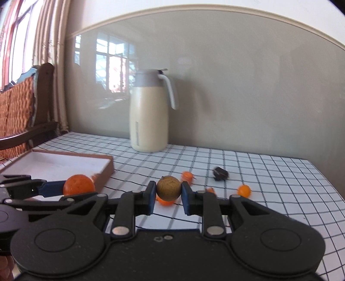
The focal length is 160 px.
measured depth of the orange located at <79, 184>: 16.3 centimeters
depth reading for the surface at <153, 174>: 41.5 centimeters
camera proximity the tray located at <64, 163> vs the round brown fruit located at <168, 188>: the round brown fruit
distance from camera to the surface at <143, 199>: 9.8 centimeters
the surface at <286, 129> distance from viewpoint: 50.8 centimeters
